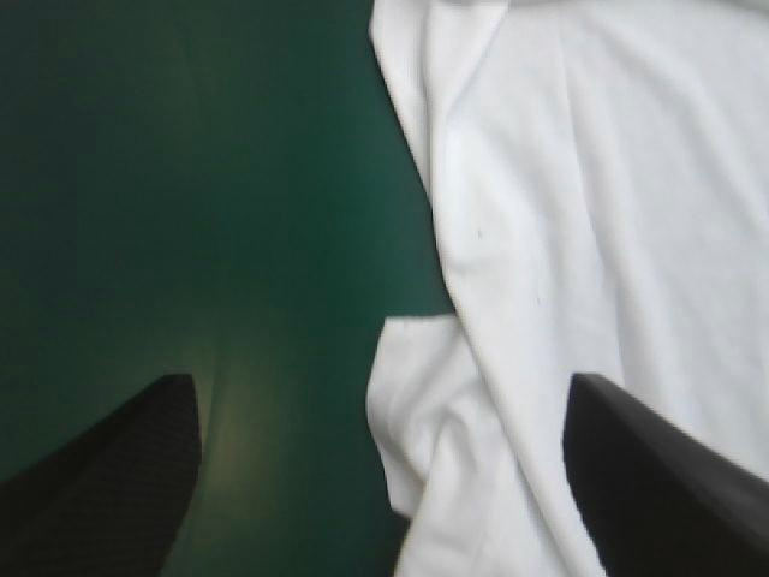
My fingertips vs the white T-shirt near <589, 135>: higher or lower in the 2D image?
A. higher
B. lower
B
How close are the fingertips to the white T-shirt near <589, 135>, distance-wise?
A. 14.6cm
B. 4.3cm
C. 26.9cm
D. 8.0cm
C
